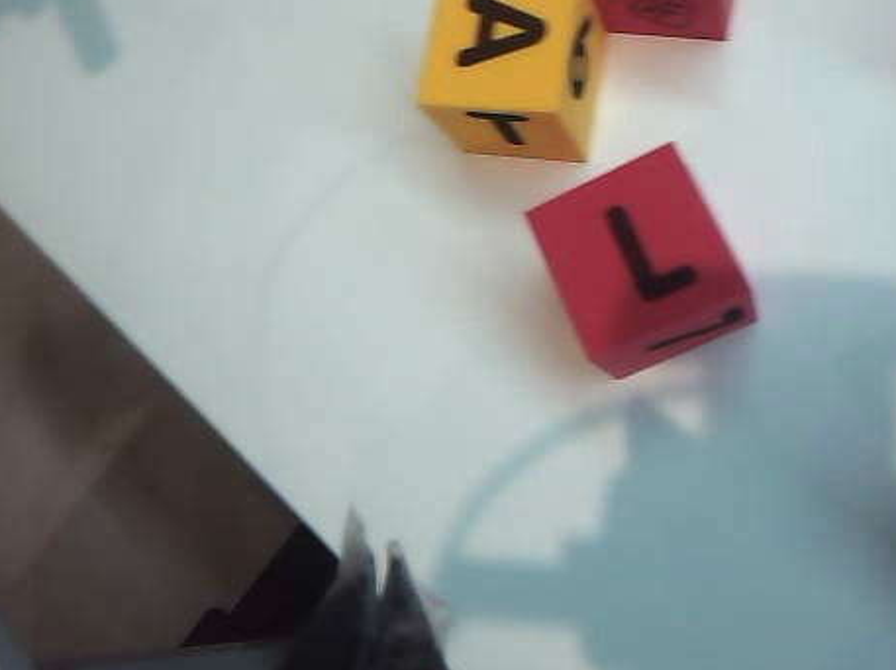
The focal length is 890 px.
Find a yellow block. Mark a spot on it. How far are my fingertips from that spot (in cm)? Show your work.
Where the fingertips would meet: at (378, 578), depth: about 9.6 cm
Yellow block: at (510, 83), depth: about 28.8 cm
Forward = object depth - fingertip depth = 28.8 - 9.6 = 19.2 cm
Right of the fingertips: about 2.5 cm
Down from the fingertips: about -8.5 cm
Distance = sqrt(forward^2 + right^2 + down^2) = sqrt(19.2^2 + 2.5^2 + (-8.5)^2) = 21.1 cm
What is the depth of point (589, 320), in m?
0.260
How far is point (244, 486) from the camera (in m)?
1.207
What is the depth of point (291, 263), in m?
0.357
